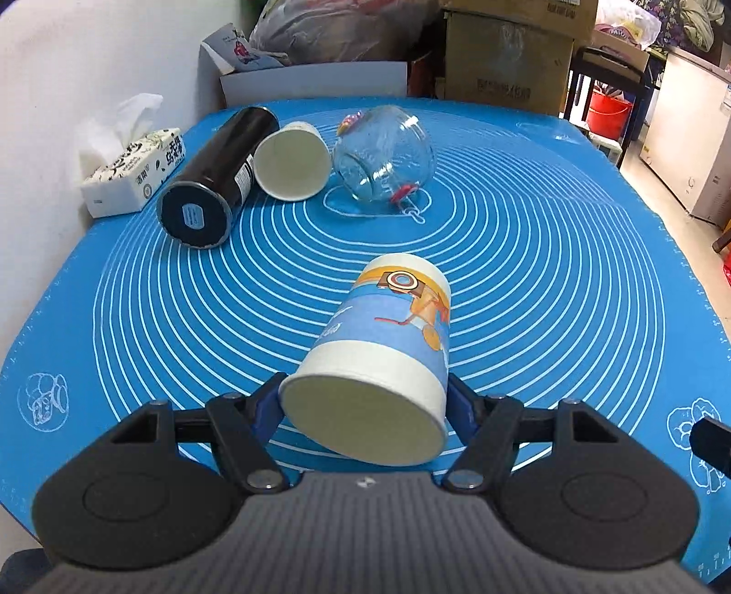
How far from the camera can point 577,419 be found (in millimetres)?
80

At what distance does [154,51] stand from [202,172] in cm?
37.2

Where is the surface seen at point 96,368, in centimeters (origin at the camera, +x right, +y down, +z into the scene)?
(-19.6, 5.2, 18.6)

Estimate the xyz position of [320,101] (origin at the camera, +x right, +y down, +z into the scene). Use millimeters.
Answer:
(-81, -344, 525)

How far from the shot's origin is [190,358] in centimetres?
19.5

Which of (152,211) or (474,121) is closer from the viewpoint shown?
(152,211)

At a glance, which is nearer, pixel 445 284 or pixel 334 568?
pixel 334 568

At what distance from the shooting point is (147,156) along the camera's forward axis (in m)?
0.31

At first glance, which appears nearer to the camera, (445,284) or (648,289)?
(445,284)

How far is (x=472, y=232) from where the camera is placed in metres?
0.27

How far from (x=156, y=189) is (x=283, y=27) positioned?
1.409 ft

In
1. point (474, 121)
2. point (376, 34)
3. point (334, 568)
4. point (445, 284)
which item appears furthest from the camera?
point (376, 34)

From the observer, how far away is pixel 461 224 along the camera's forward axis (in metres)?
0.27

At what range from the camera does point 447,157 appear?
14.01 inches

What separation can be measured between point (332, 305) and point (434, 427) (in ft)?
0.42

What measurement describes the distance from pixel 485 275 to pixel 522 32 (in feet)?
1.76

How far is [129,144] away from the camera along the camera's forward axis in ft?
1.02

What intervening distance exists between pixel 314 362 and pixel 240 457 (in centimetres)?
4.9

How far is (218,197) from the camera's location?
228 mm

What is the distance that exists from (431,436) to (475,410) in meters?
0.02

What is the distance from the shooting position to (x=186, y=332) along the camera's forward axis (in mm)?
208

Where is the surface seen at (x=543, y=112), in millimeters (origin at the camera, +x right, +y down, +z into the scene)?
(350, -364, 535)

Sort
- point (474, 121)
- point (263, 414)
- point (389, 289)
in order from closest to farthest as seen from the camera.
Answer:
point (263, 414) → point (389, 289) → point (474, 121)
